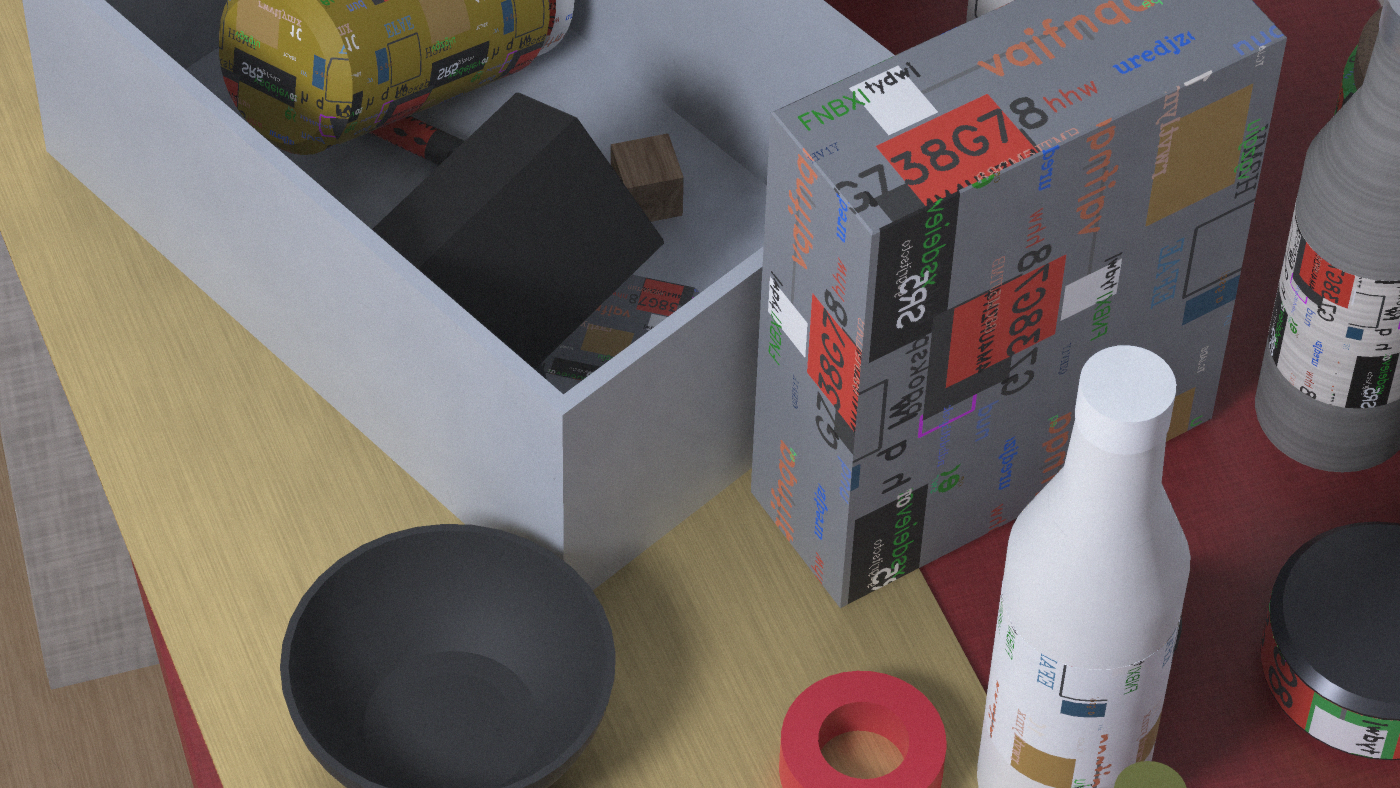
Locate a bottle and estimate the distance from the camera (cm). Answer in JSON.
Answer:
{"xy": [1090, 593], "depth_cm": 135.3}

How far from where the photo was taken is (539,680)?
1498mm

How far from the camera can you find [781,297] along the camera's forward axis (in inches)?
57.07

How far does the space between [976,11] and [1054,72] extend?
239 mm

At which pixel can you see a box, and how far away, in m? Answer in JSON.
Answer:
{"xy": [524, 227], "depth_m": 1.510}

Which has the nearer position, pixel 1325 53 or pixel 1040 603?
pixel 1040 603

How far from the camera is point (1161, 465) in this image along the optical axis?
132.8 cm

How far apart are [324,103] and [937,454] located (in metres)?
0.269

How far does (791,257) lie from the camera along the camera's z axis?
4.679ft

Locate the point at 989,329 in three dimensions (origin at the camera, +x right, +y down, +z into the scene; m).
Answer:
(0.100, -0.022, 1.443)

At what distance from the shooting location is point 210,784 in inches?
58.34

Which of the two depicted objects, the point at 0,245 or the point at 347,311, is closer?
the point at 347,311

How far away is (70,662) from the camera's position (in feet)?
8.323

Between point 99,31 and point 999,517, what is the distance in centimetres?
37.6

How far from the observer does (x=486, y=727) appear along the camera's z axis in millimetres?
1491

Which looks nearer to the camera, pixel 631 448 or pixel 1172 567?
pixel 1172 567

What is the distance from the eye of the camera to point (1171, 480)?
1570 mm

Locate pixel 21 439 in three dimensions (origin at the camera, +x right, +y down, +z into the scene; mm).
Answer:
(-380, 26, 2353)

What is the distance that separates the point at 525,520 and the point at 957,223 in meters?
0.217
